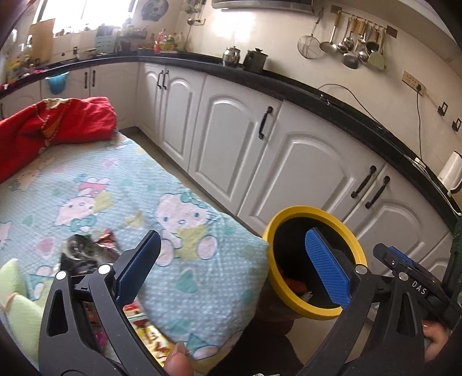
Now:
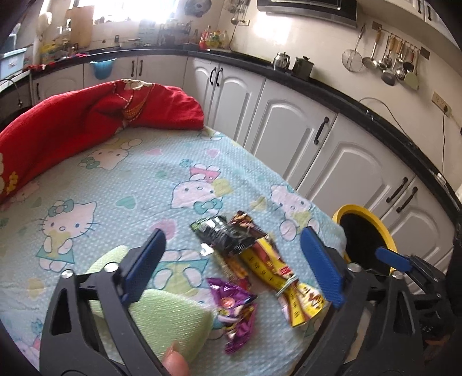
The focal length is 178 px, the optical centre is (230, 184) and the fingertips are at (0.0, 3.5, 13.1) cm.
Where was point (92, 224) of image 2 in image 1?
[7, 240]
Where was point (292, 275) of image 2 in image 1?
[138, 313]
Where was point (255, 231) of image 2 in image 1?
[112, 252]
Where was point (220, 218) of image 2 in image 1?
[80, 237]
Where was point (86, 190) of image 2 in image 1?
[8, 210]
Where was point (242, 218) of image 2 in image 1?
[105, 237]
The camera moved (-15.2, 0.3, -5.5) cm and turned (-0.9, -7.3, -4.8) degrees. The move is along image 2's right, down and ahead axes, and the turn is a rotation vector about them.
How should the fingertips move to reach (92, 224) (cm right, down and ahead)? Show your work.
Match in image 1: (7, 240)
Lens distortion: too large to triangulate
Estimated depth: about 17.9 cm
Right of the camera: about -18.4 cm
Down from the camera: about 5.4 cm
Offset = (right, down, depth) - fingertips = (-18.4, 5.4, 17.9) - (0.0, 3.5, 13.1) = (-18.4, 1.9, 4.8) cm
Between the fingers? no
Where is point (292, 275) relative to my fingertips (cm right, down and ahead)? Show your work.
Match in image 1: (138, 313)
Lens distortion: too large to triangulate
Estimated depth: about 18.1 cm
Right of the camera: about 7.3 cm
Down from the camera: about 10.8 cm
Offset = (right, down, depth) - fingertips = (7.3, 10.8, 18.1) - (0.0, 3.5, 13.1) = (7.3, 7.3, 5.0) cm
Between the fingers? no
